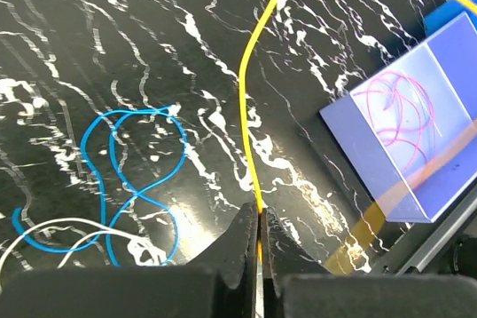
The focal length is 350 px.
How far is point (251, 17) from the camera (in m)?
0.41
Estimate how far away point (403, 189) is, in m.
0.38
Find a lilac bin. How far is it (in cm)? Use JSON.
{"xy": [457, 82], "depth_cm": 49.8}
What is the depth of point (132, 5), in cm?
36.8
